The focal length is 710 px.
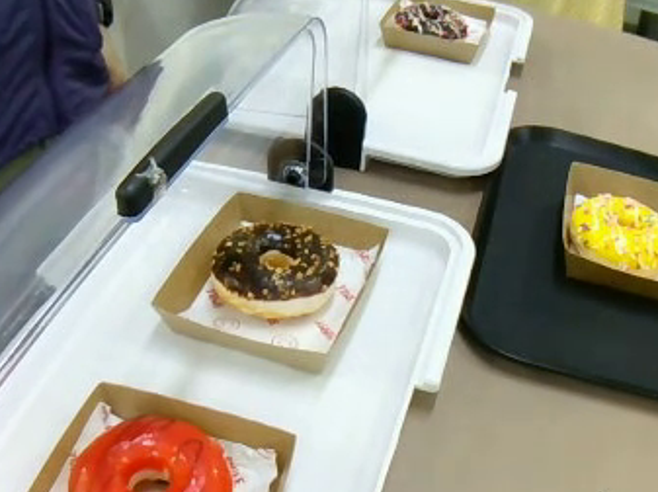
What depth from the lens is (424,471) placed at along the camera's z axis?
1.372ft

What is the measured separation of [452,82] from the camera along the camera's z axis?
31.99 inches

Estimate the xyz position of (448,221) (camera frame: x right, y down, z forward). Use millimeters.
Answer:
(97, -21, 574)

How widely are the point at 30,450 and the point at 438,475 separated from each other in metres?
0.260

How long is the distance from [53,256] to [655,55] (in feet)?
3.105

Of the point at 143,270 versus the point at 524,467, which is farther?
the point at 143,270

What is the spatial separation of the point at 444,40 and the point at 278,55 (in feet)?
1.618

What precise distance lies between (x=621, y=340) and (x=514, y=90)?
0.403m

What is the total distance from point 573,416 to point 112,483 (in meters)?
0.301

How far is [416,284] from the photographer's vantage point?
0.543 m

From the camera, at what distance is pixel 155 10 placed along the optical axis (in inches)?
50.09

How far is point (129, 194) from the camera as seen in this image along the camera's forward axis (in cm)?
28.8

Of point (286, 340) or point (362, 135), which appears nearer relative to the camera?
point (286, 340)

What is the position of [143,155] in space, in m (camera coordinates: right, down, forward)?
(-0.088, -0.044, 0.328)

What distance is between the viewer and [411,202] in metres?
0.632

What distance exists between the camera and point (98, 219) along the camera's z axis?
295 millimetres

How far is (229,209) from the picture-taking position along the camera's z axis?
1.854 ft

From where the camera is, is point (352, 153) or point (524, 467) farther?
point (352, 153)

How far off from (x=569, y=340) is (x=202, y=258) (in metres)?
0.282

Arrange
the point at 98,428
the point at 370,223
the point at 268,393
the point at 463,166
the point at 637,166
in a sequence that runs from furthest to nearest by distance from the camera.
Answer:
1. the point at 637,166
2. the point at 463,166
3. the point at 370,223
4. the point at 268,393
5. the point at 98,428

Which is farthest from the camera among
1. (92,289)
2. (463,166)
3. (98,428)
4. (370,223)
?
(463,166)

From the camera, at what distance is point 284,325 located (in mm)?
496

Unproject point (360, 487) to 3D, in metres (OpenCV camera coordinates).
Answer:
(0.018, 0.143, 0.405)
